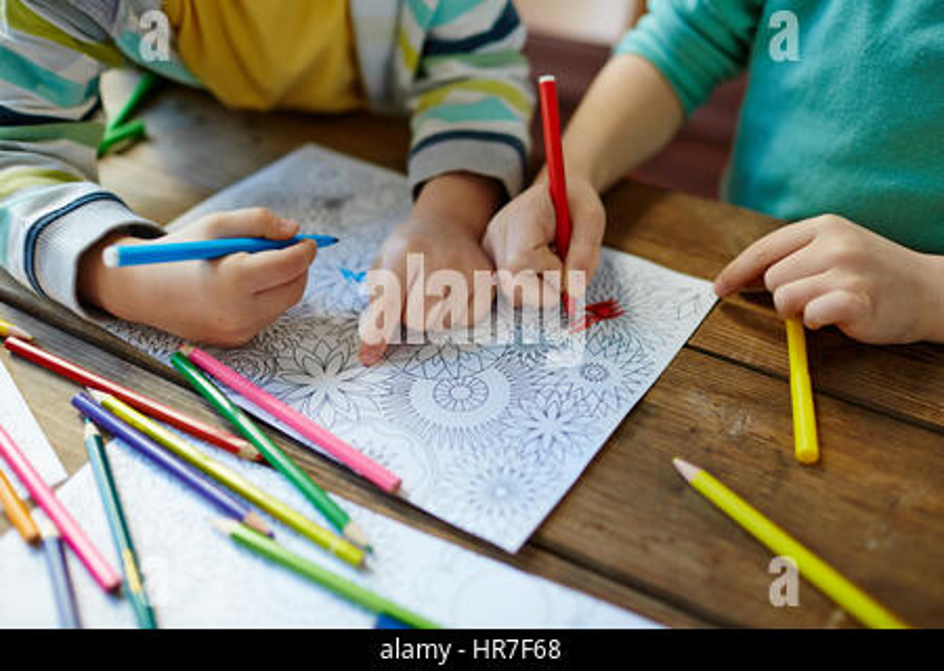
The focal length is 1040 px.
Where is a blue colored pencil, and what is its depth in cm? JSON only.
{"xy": [202, 250], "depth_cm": 61.5}
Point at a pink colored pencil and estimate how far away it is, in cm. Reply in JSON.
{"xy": [296, 420], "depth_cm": 58.2}
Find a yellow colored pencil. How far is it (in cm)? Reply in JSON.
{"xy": [231, 481], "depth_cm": 54.9}
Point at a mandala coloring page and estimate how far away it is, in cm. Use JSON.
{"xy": [443, 386], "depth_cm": 61.8}
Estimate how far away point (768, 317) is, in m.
0.668
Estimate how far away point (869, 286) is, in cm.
62.6
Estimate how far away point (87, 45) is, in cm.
73.2
